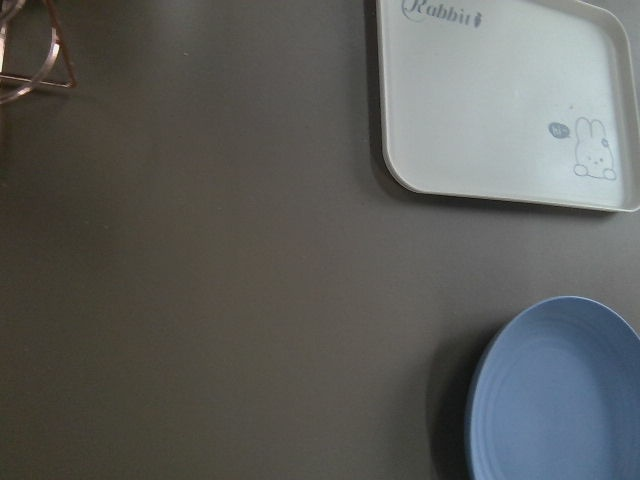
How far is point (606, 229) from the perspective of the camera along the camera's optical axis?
467 mm

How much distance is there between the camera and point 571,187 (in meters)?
0.454

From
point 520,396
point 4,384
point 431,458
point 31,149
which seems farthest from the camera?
point 520,396

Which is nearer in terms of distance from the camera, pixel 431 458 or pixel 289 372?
pixel 289 372

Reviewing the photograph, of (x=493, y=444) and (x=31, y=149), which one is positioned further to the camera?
(x=493, y=444)

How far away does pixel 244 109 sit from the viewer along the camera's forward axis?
343mm

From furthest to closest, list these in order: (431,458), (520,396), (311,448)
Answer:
(520,396)
(431,458)
(311,448)

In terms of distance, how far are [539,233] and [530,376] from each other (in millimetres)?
130

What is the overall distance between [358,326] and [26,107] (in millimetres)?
267

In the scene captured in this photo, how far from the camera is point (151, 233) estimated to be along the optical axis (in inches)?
12.10

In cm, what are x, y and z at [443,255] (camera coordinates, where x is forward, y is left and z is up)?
(39.0, -10.3, -1.1)

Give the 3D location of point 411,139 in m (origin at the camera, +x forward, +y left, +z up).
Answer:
(0.392, -0.077, 0.087)

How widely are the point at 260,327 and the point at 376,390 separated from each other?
0.102m

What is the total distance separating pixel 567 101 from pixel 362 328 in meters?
0.322

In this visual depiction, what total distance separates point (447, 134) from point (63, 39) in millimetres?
300

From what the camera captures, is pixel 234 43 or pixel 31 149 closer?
pixel 31 149

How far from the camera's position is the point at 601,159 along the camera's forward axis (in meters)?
0.476

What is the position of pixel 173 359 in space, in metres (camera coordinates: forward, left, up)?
(0.301, 0.095, -0.076)

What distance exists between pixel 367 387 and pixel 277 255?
0.120m

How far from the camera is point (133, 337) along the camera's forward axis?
29.5 centimetres

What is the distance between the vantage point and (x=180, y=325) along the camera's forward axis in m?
0.306

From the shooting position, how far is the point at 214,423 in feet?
1.001

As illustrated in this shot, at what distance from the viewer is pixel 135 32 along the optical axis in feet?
1.054
